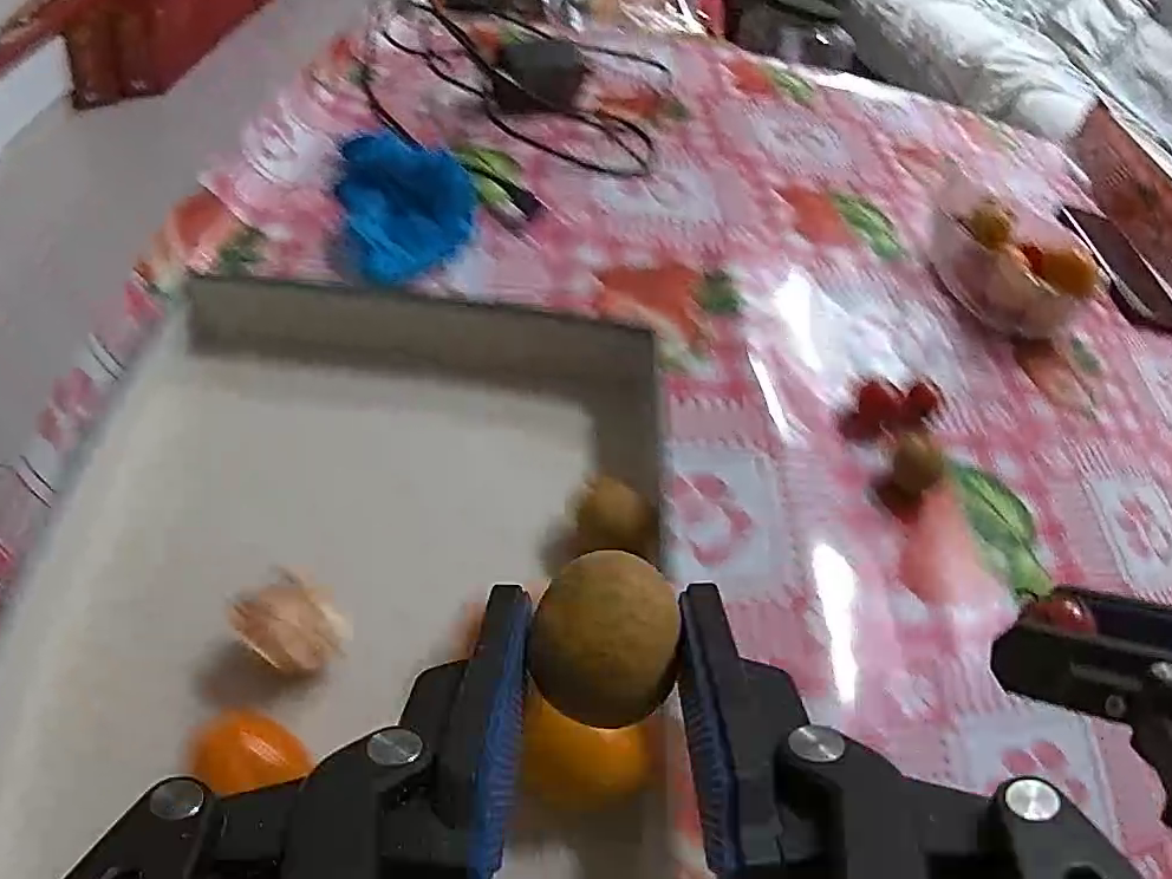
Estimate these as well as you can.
1. To tow the blue glove near (404, 197) toward the nearer side edge of the picture, do you pull it left?
Yes
2. If this photo were printed on thin paper and viewed from the back against a light, which side would the white tray near (397, 448) be on, right or left?
Right
3. Which direction, right or left, would a camera pan that heads toward the blue glove near (404, 197)?
Left
4. Suppose the image is mirrored so that its left and right trade places. Is the white tray near (397, 448) then on the left or right side?
Right
5. If the image is covered over from the top downward, is the round brown-green fruit near (601, 651) hidden before the blue glove near (404, 197)?
No
